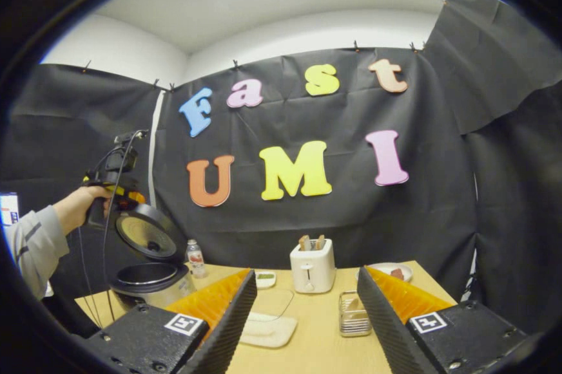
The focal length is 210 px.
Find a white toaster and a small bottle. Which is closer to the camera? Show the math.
White toaster: pixel (313, 262), depth ≈ 58.5 cm
Small bottle: pixel (193, 250), depth ≈ 75.2 cm
Comparison: 58.5 < 75.2
Closer: white toaster
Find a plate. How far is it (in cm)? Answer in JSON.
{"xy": [385, 266], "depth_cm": 70.0}
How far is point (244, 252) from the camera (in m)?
1.00
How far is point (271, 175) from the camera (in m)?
1.03
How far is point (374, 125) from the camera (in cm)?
95.0
